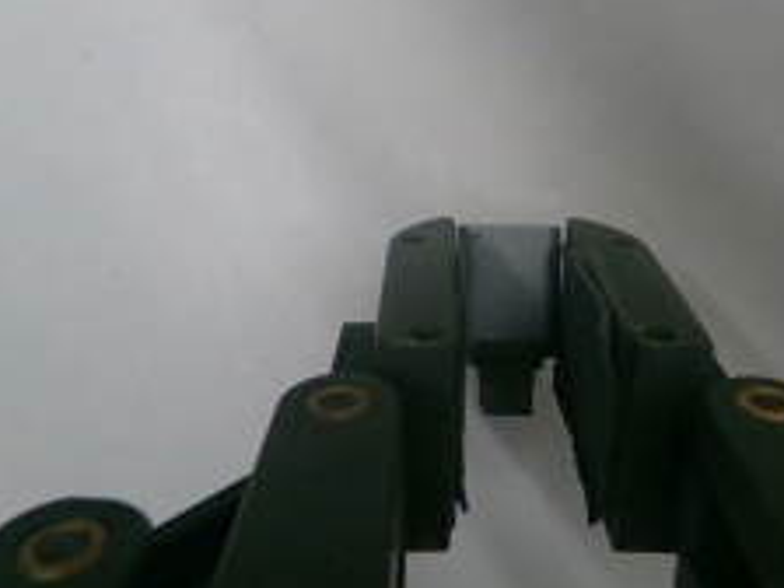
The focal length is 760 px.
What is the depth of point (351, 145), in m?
0.13
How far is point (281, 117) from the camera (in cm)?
13.5
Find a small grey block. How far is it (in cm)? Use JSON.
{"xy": [516, 281], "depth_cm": 10.0}
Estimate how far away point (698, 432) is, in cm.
7.3
